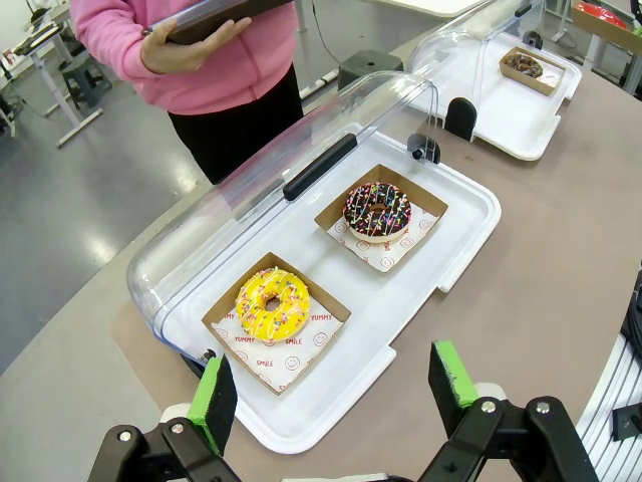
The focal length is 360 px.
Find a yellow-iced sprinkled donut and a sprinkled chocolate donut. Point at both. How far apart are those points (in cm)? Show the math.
Yellow-iced sprinkled donut: pixel (273, 283), depth ~ 44.8 cm
Sprinkled chocolate donut: pixel (377, 210), depth ~ 48.5 cm
Difference across the image ~ 16.6 cm
Depth difference = 48.5 - 44.8 = 3.7 cm
Distance = sqrt(difference across the image**2 + depth difference**2) = sqrt(16.6**2 + 3.7**2) = 17.0 cm
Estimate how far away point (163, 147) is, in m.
2.095
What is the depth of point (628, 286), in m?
0.413
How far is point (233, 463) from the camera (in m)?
0.369
